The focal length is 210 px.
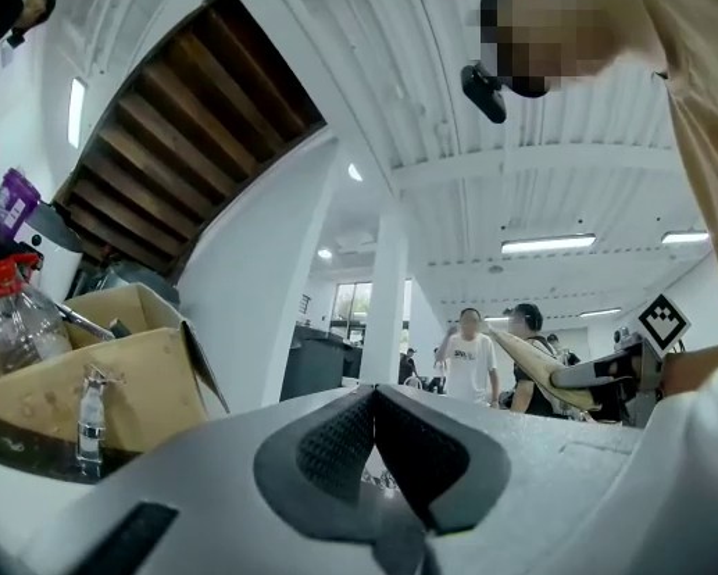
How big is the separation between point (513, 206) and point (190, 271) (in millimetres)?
3532

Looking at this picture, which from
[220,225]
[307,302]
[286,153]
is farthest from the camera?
[307,302]

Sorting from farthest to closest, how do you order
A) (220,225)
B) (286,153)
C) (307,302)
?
(307,302)
(220,225)
(286,153)

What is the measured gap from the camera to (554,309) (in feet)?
13.619

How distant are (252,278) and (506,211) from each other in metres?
2.638

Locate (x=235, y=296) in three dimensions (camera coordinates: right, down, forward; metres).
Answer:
(-0.749, 0.059, 1.191)

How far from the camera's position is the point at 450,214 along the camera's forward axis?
91.07 inches

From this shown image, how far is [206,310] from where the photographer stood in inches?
52.16

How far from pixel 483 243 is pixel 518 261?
85.2 centimetres

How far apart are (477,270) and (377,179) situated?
235.7cm

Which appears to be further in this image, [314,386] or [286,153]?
[286,153]

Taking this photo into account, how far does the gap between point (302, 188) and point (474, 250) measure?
261.3 centimetres

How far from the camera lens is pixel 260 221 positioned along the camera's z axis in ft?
4.749

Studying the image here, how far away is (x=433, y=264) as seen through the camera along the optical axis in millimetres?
3460

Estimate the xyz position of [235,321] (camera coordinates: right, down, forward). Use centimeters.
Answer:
(-69.0, 19.3, 109.2)

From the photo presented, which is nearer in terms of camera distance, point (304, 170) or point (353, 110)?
point (353, 110)

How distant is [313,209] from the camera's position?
117.8 centimetres

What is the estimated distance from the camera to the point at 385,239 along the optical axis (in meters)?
1.991

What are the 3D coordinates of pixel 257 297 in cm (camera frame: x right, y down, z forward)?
(-53.9, 5.8, 107.1)

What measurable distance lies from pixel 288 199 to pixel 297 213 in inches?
10.00

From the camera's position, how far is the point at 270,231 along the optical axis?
1305 mm

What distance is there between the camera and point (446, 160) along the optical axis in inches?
64.24

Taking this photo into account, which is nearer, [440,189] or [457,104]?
[457,104]
